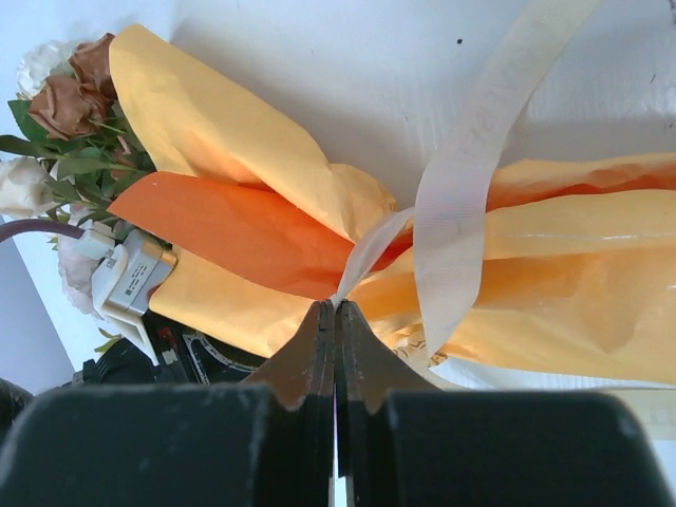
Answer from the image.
Q1. Estimate, in the real 3D scene, the distance from the point at 443,61 to the cream ribbon at 465,190. (Unit: cm) Number only.
A1. 7

Q2. How far off is the cream ribbon at 465,190 from whoever took this picture in cm? Number only.
A2. 18

Q3. Estimate depth: the flowers at 63,100. (Unit: cm) Number only.
A3. 28

Q4. Distance between the flowers at 63,100 and the point at 618,23 please
(Unit: cm) Number only.
A4. 32

Q5. Tell me the distance between the point at 137,108 and the point at 504,96. (Unit: cm) Number only.
A5. 20

Q6. i need the depth for the point at 618,23
(Unit: cm) Number only.
A6. 16

Q7. Can you measure the point at 334,228 to the point at 622,302 in cm? Number only.
A7. 12

Q8. the depth at the point at 137,108 in cm? Number only.
A8. 23

